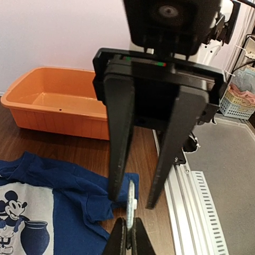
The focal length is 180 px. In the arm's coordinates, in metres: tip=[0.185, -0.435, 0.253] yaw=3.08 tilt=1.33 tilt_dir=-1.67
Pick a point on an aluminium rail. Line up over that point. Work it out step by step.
Aluminium rail: pixel (186, 202)
Where the gripper would land: (128, 225)
Error right in the image ≈ 0.179 m
Error up in the image ≈ 0.164 m
Image right, in the arm's axes = (cos(yaw), sin(yaw)) = (cos(3.08), sin(3.08)) = (-0.998, 0.062)
Image up, in the arm's axes = (-sin(yaw), cos(yaw)) = (-0.062, -0.998)
Move = error right × image right + error up × image up = 0.179 × (-0.998, 0.062) + 0.164 × (-0.062, -0.998) = (-0.189, -0.153) m
Goal = tip + move = (0.185, -0.435) + (-0.189, -0.153) = (-0.004, -0.588) m
Distance to move = √((-0.189)² + (-0.153)²) = 0.243 m
Already lined up (within 0.02 m)? 0.243 ≥ 0.02, so no
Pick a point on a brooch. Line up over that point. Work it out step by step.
Brooch: pixel (131, 204)
Where the gripper would land: (128, 225)
Error right in the image ≈ 0.000 m
Error up in the image ≈ 0.008 m
Image right, in the arm's axes = (cos(yaw), sin(yaw)) = (cos(3.08), sin(3.08)) = (-0.998, 0.062)
Image up, in the arm's axes = (-sin(yaw), cos(yaw)) = (-0.062, -0.998)
Move = error right × image right + error up × image up = 0.000 × (-0.998, 0.062) + 0.008 × (-0.062, -0.998) = (0.000, -0.008) m
Goal = tip + move = (0.185, -0.435) + (0.000, -0.008) = (0.185, -0.443) m
Distance to move = √(0.000² + (-0.008)²) = 0.008 m
Already lined up (within 0.02 m)? 0.008 < 0.02, so yes
